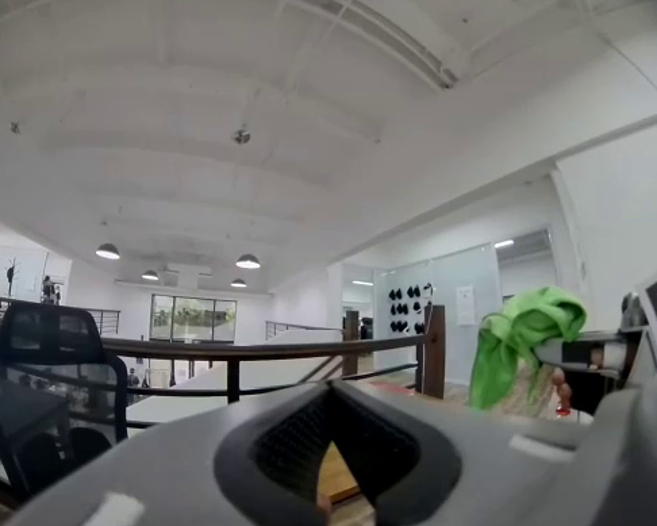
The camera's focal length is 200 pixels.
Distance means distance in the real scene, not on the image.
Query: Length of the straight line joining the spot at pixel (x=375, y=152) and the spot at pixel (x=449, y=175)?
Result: about 1.3 meters
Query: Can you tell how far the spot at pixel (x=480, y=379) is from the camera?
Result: about 0.2 meters
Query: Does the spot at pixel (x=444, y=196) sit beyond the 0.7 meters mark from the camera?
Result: yes
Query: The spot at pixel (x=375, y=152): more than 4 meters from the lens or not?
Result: no
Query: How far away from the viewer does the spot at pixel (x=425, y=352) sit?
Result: about 1.5 meters
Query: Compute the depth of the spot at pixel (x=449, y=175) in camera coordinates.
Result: about 1.7 meters
